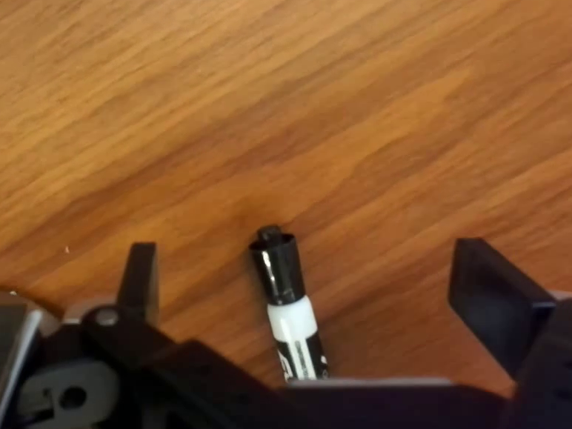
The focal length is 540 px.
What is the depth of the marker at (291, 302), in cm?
21.9
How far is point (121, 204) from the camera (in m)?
0.220
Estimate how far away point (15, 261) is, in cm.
22.6
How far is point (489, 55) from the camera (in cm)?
20.3
